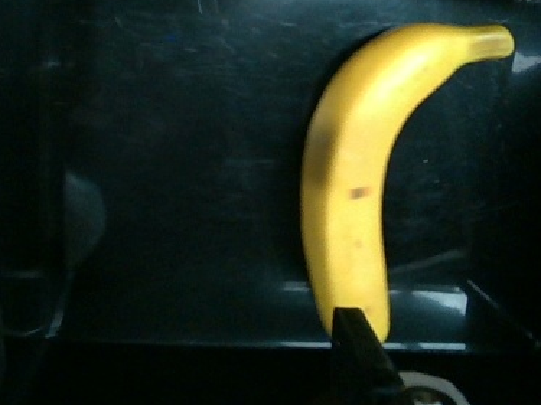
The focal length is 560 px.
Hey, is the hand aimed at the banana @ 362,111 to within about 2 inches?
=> no
